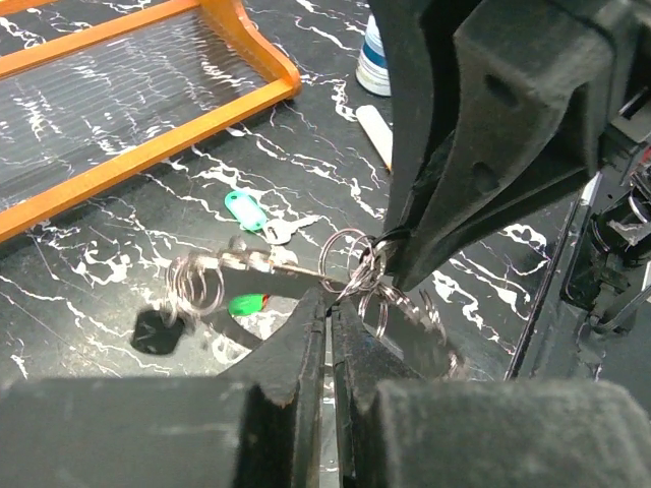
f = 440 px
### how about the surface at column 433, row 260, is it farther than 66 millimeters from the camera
yes

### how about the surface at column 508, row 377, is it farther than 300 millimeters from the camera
yes

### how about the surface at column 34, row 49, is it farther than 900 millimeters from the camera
no

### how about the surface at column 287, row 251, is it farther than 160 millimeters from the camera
yes

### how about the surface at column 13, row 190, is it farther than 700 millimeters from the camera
no

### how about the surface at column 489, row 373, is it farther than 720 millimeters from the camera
no

